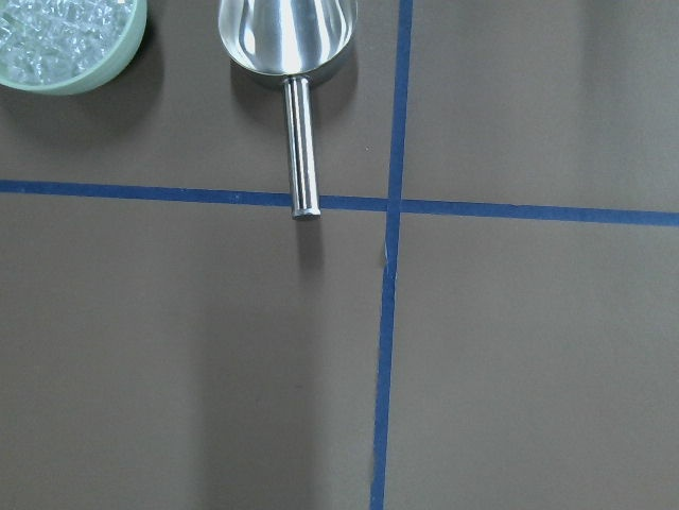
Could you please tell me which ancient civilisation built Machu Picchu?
The Inca

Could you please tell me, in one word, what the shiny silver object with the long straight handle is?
Scoop

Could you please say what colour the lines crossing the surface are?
They are blue.

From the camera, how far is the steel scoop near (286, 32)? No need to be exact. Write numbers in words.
thirty-five centimetres

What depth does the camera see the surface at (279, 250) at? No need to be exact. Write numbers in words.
thirty-seven centimetres

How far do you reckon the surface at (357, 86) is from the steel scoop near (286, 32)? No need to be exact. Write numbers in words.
six centimetres

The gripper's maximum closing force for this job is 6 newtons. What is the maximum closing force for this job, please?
6 newtons

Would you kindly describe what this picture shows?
A grey surface divided by crossing blue lines holds a shiny utensil and, in the upper left corner, a pale green bowl of clear, glassy pieces.

